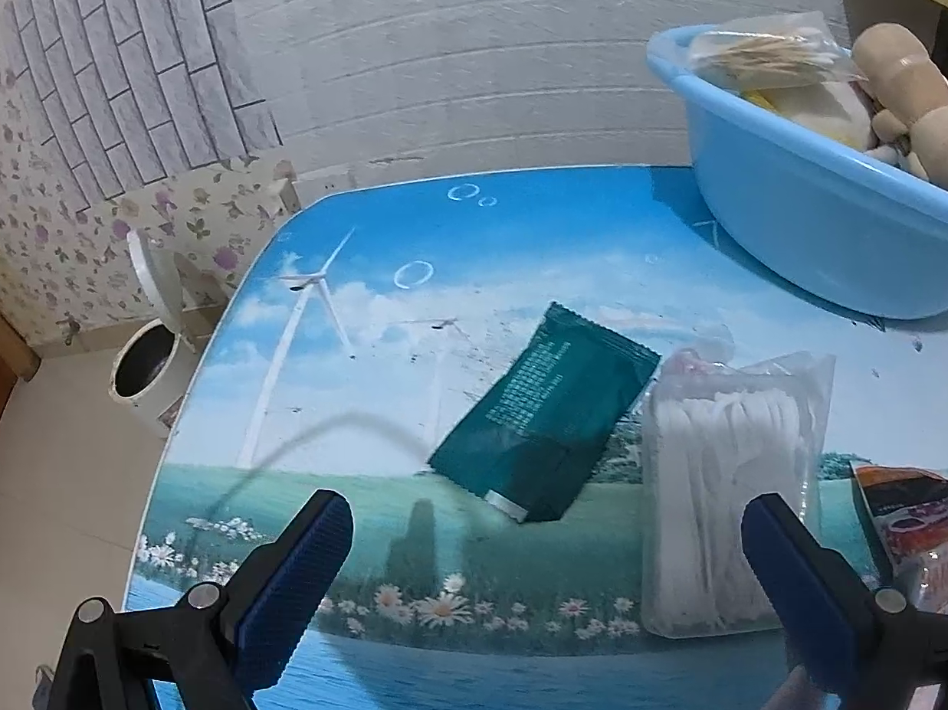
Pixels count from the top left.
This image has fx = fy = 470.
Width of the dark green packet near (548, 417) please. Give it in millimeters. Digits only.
49
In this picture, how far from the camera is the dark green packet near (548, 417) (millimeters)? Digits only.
171
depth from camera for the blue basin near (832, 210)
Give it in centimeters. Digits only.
15.4
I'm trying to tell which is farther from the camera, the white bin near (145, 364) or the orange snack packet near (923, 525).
white bin
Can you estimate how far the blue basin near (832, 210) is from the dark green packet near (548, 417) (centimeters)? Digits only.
13.9
